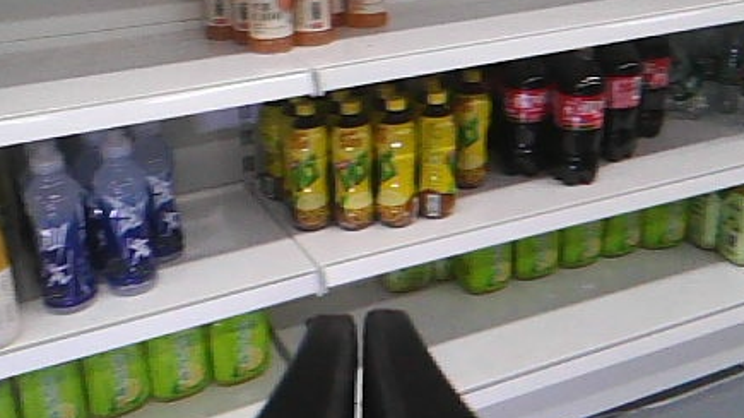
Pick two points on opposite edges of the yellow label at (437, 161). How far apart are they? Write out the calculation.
Real size ≈ 12.0 cm
Edges: (437, 117), (437, 191)
Size in the image = 191 - 117 = 74 px
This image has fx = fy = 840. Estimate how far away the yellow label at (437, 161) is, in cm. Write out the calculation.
Distance from the camera = focal length × real size / size in the image = 840 × 12.0 / 74 = 136.2 cm
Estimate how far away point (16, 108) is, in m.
1.024
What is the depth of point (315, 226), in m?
1.341
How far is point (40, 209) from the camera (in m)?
1.118
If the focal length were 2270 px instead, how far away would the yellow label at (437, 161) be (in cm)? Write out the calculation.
Distance from the camera = focal length × real size / size in the image = 2270 × 12.0 / 74 = 368.1 cm
